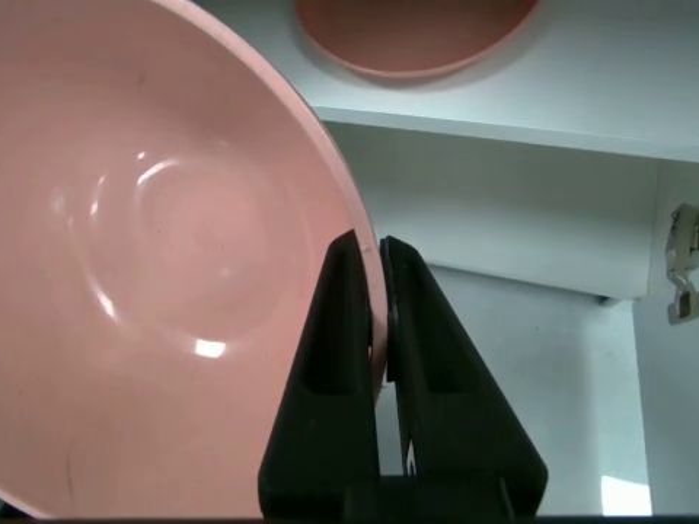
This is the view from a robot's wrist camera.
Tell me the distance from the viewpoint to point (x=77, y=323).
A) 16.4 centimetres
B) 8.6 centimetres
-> A
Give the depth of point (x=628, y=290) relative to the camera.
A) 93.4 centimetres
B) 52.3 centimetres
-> B
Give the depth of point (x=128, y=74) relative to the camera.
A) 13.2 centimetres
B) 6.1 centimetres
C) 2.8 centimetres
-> A
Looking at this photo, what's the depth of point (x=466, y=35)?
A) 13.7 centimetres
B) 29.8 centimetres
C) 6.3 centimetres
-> B
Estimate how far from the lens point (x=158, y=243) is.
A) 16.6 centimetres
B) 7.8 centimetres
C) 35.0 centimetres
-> A
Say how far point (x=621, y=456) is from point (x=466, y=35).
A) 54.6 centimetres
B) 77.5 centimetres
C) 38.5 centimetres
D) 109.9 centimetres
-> A
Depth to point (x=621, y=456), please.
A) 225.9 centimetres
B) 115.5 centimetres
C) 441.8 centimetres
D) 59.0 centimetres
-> D
